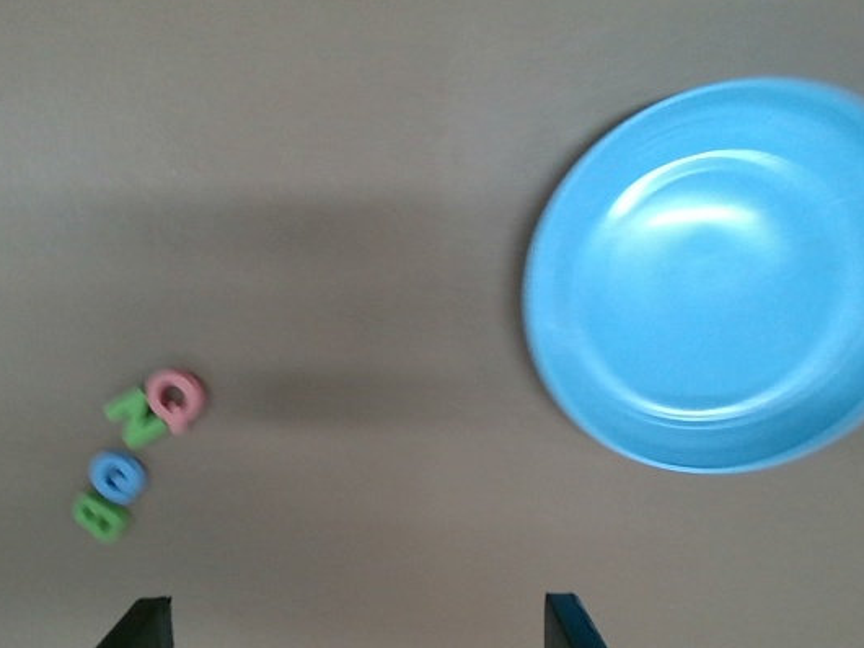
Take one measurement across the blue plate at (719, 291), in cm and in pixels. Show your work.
True size ≈ 19.8 cm
Edge pixels: (720, 84), (720, 472)
Size in pixels = 472 - 84 = 388 px
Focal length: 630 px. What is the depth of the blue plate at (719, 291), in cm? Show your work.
Distance from the camera = focal length * true size / size in pixels = 630 * 19.8 / 388 = 32.1 cm
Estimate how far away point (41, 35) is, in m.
0.342
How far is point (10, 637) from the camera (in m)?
0.465
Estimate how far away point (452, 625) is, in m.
0.415
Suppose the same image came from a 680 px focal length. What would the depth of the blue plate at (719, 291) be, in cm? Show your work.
Distance from the camera = focal length * true size / size in pixels = 680 * 19.8 / 388 = 34.7 cm
